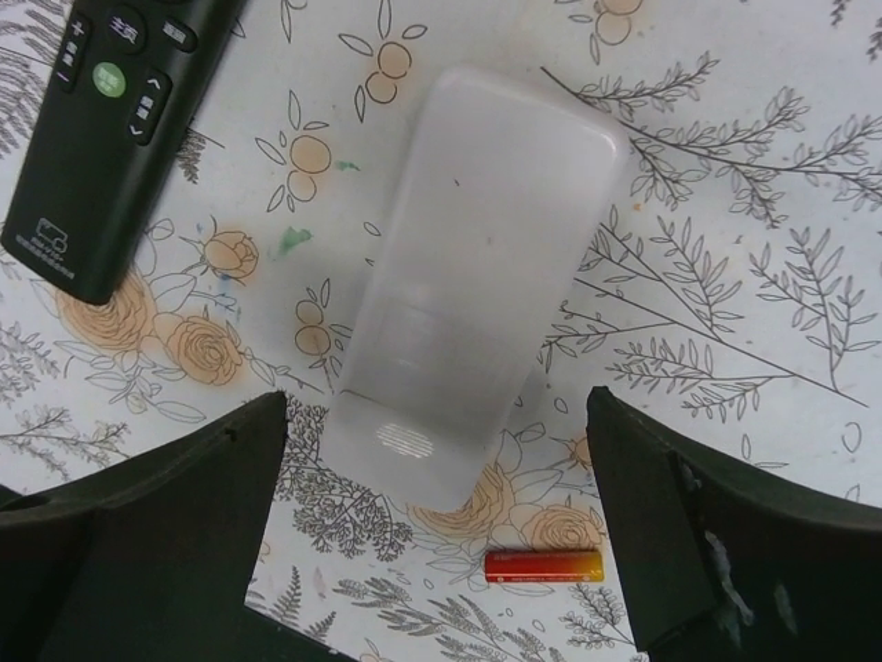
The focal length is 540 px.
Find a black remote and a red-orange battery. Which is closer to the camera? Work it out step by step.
Black remote: at (135, 62), depth ≈ 14.6 cm
Red-orange battery: at (503, 566), depth ≈ 20.0 cm
Depths: 14.6 < 20.0
Closer to the camera: black remote
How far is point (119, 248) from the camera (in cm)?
17.3
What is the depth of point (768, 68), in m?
0.14
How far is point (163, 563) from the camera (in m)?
0.08
